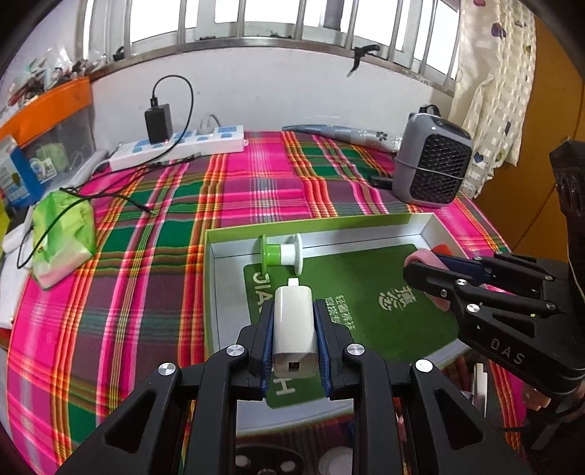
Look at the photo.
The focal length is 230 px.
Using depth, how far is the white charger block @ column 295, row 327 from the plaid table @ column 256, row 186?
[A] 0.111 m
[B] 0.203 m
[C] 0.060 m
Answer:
B
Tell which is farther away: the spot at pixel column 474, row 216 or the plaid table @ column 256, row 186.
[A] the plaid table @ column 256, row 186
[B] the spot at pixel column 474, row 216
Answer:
B
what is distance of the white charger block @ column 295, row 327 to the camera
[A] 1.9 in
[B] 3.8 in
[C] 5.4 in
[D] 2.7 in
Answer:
B
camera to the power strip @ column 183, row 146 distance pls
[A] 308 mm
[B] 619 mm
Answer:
A
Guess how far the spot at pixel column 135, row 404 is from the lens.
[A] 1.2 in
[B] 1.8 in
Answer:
B
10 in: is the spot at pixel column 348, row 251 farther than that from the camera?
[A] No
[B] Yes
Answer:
A
